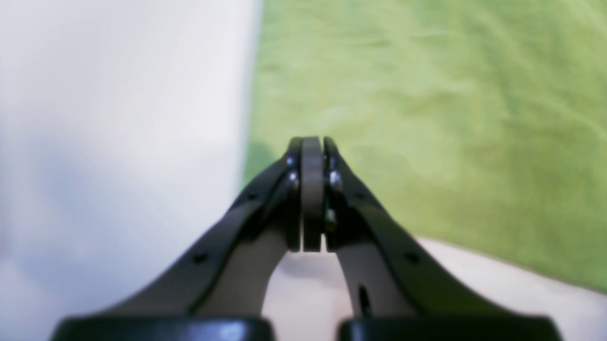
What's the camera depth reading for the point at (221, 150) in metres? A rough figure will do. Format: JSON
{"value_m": 0.16}
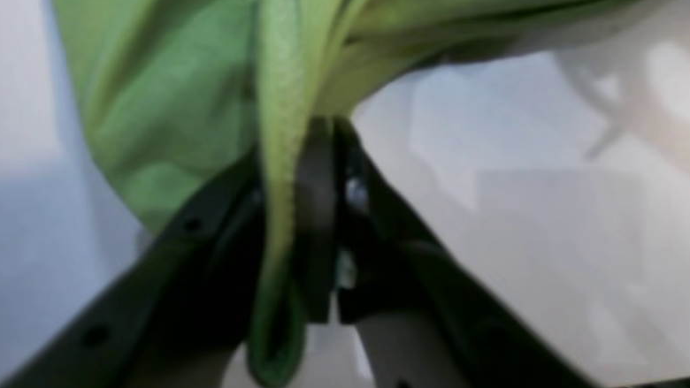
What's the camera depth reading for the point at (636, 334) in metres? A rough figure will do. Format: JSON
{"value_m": 0.16}
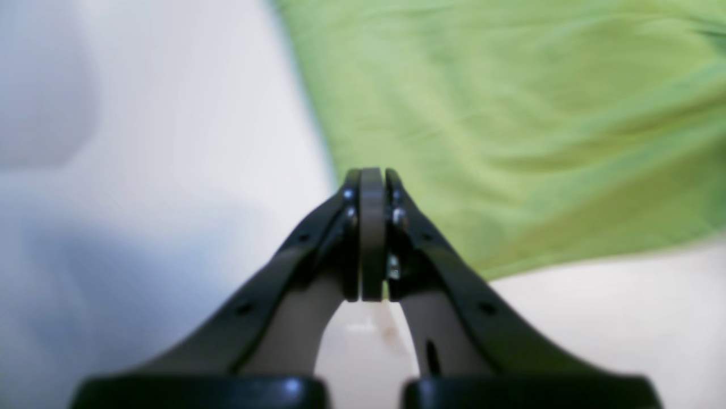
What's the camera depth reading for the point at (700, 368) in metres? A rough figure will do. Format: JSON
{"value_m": 0.18}
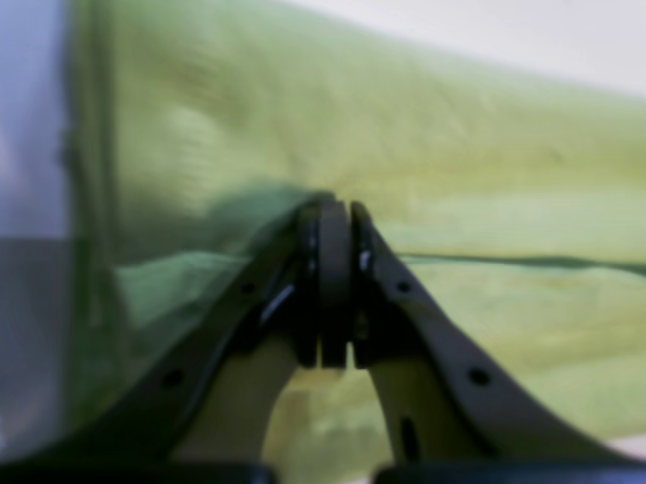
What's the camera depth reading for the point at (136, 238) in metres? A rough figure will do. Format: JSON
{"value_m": 0.11}
